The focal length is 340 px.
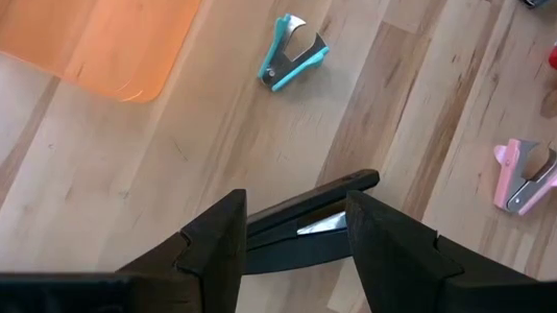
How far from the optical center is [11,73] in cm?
26.7

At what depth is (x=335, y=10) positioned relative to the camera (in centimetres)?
27.9

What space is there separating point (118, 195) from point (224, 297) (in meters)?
0.222

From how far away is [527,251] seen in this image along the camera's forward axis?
0.270 m

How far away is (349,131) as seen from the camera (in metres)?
0.272

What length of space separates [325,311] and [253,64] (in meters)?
0.203

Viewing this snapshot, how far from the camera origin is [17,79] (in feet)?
0.874

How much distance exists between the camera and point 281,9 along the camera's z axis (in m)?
0.277

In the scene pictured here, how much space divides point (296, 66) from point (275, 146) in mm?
64

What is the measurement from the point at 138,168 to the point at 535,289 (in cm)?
26.5

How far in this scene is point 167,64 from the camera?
0.890ft

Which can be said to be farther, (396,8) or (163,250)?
(396,8)

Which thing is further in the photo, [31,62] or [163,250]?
[31,62]

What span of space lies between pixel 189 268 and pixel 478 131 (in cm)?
28.2

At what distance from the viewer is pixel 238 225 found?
85 mm

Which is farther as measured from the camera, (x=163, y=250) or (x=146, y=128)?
(x=146, y=128)

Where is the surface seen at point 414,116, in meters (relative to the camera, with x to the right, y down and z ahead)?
(0.109, -0.032, 0.275)

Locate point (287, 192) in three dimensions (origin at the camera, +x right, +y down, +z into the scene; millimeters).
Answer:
(7, 28, 268)

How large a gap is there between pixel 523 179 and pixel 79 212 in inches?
13.52

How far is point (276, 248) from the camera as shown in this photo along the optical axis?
0.237 metres

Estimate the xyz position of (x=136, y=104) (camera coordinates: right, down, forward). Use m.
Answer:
(-0.115, -0.042, 0.268)
